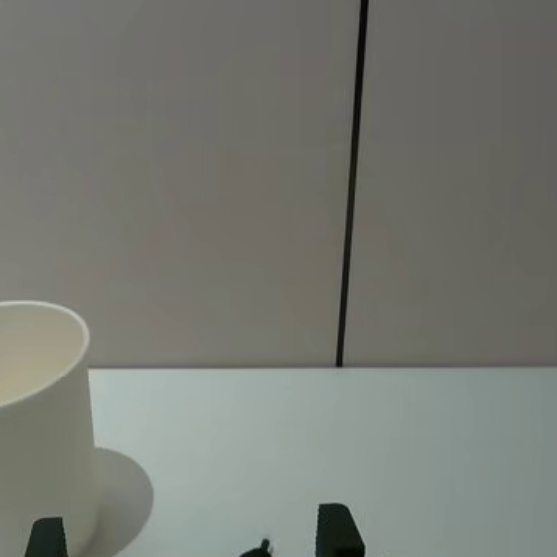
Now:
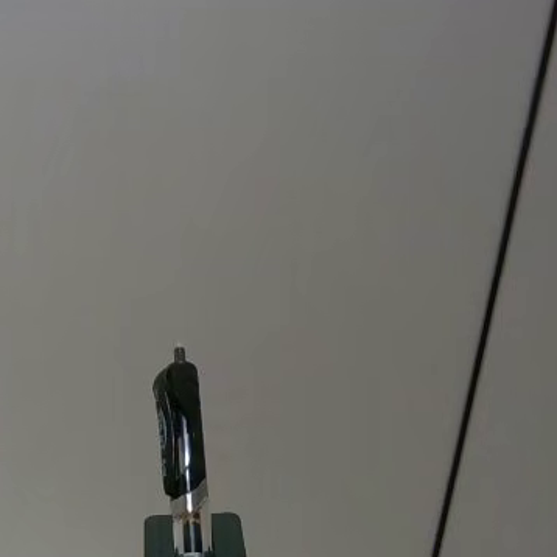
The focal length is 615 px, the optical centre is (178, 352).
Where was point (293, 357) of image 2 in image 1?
[168, 66]
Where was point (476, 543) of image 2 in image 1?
[361, 211]
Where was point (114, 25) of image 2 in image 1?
out of view
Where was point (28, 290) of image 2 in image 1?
out of view
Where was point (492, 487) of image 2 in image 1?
[366, 156]
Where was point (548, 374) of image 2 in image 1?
[400, 32]
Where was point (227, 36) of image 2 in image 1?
out of view
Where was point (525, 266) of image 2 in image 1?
out of view
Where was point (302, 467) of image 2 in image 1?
[199, 174]
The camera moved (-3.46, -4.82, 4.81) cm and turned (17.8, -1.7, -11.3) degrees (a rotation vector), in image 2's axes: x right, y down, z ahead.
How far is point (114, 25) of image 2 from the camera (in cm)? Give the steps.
Same point in image 1: out of view, so can't triangulate
Estimated depth ≈ 29.5 cm
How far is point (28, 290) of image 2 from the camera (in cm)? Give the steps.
Same point in image 1: out of view, so can't triangulate
Estimated depth ≈ 33.9 cm
